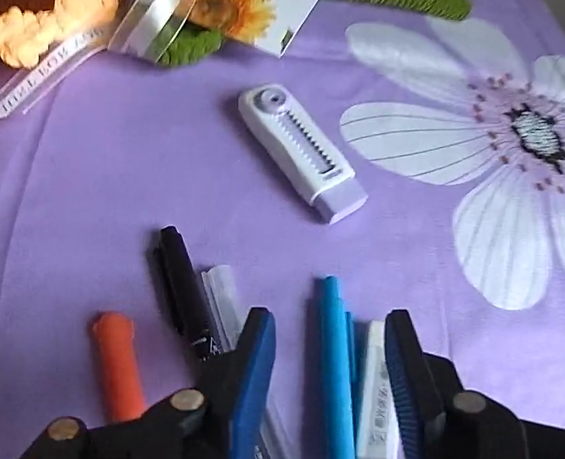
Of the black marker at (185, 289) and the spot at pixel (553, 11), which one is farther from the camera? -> The spot at pixel (553, 11)
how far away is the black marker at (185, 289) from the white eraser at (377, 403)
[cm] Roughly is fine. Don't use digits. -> Eight centimetres
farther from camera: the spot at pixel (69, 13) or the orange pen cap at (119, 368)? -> The spot at pixel (69, 13)
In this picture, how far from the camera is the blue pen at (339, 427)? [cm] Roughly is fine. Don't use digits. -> Thirteen centimetres
